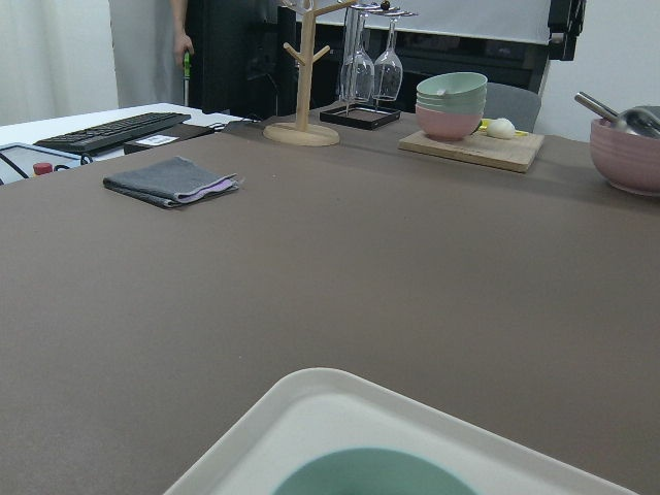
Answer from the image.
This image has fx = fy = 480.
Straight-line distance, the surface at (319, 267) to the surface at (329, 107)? 900 mm.
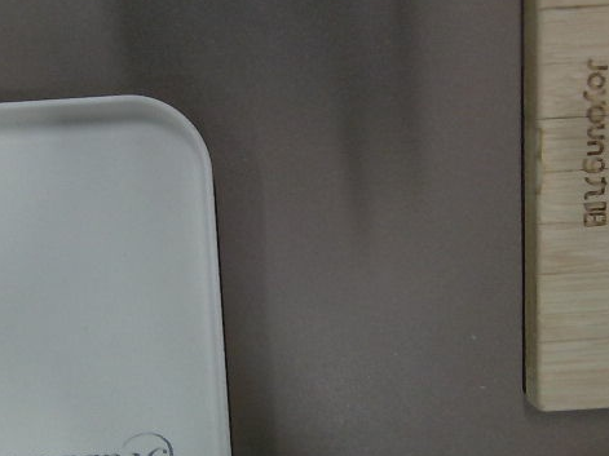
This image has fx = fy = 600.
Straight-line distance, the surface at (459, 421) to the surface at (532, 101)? 153 mm.
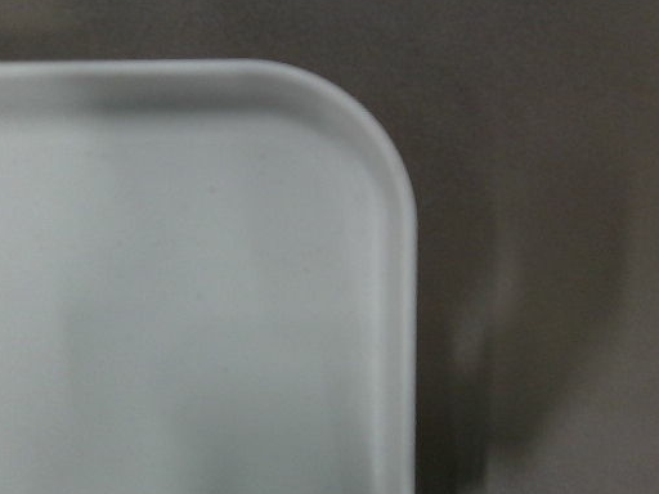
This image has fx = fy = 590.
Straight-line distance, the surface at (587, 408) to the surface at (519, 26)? 95 mm.
